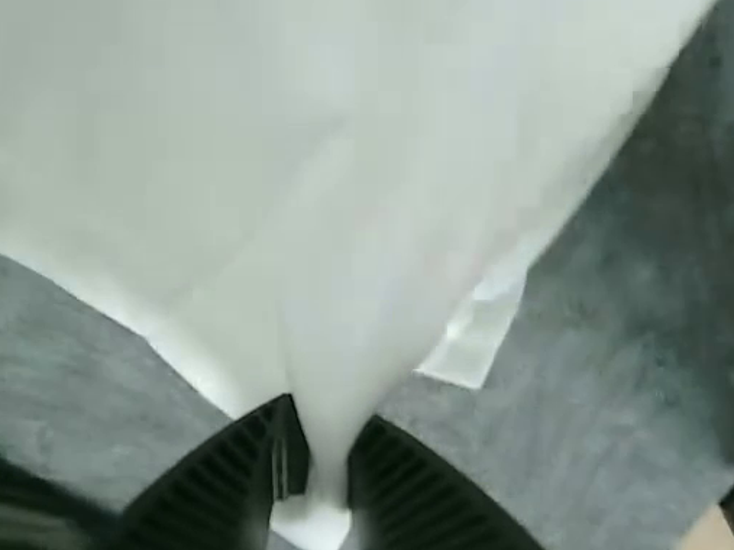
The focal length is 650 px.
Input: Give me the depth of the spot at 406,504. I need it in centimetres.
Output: 9.7 cm
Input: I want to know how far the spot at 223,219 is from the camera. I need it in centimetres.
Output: 14.0 cm
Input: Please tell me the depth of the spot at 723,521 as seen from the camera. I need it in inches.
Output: 8.7 in
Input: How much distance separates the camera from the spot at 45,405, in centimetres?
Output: 15.8 cm
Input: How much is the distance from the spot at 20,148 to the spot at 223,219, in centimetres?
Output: 4.3 cm
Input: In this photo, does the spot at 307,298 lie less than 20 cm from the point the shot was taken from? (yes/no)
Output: yes
